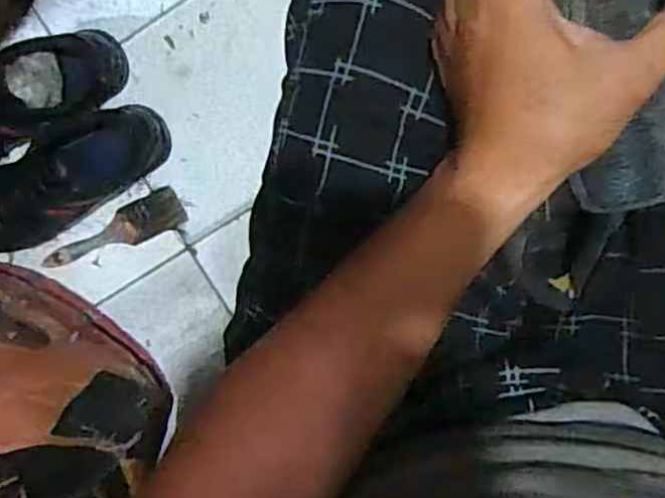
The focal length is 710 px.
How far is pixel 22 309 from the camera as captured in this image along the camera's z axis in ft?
2.678

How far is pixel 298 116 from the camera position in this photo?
14.90 inches

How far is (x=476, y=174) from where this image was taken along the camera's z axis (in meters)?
0.316

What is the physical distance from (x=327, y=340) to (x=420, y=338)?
4.5 cm

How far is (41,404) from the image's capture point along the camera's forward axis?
2.314 feet

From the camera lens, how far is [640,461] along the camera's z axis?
34.4 centimetres

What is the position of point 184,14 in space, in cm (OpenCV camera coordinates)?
(-17.6, -28.2, 82.5)

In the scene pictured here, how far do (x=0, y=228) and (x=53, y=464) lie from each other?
12.16 inches

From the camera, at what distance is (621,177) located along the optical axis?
345mm

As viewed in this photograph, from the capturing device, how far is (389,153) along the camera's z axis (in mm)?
360

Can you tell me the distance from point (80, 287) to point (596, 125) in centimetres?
74.5

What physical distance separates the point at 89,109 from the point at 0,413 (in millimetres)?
353

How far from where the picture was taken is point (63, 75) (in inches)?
32.18

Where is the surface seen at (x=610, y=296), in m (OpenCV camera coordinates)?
(0.165, 0.027, 0.420)

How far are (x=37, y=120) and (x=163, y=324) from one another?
0.294 metres

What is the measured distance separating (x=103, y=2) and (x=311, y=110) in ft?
1.893

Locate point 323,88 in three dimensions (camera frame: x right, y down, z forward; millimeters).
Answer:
(-4, -85, 362)

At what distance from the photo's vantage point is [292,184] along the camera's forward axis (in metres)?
0.391
